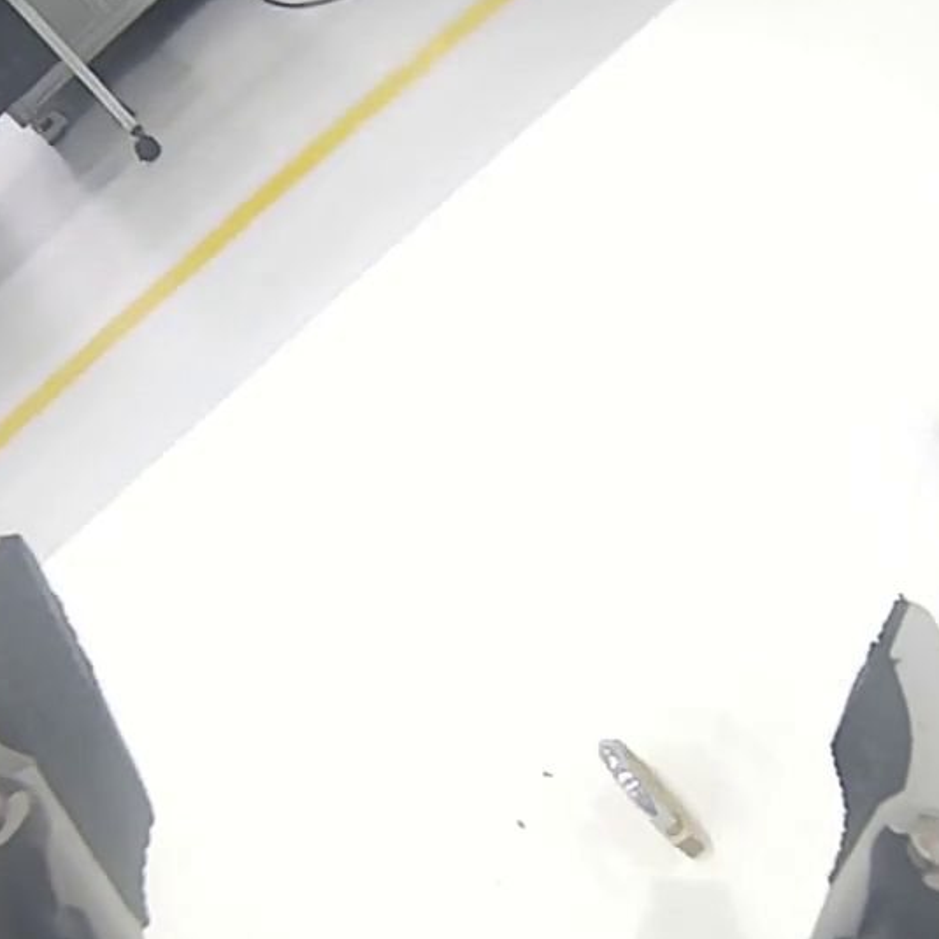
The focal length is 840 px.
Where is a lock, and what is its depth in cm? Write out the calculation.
Location: (650, 801)
Edge pixels: (603, 739), (701, 854)
Apparent size = √((701 - 603)² + (854 - 739)²) = 151 px
Real size ≈ 5.6 cm
Distance from the camera = focal length × real size / apparent size = 840 × 5.6 / 151 = 31.2 cm
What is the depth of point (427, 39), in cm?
195.4
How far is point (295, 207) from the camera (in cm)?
189.7
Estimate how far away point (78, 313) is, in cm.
213.8
